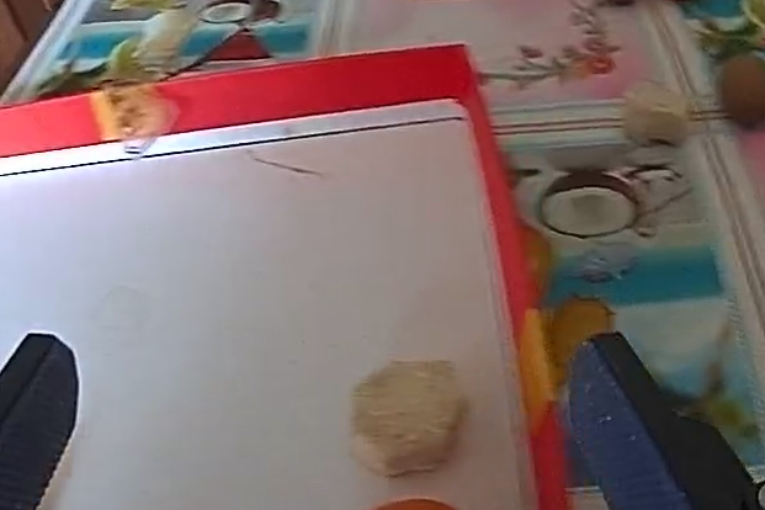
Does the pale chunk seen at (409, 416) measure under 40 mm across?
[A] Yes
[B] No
[A] Yes
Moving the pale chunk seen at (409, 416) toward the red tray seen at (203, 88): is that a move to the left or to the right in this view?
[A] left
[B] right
[A] left
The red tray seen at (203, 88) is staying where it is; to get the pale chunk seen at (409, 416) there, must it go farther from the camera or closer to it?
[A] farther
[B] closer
[A] farther
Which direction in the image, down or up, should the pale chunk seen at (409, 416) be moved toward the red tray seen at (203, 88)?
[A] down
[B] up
[B] up
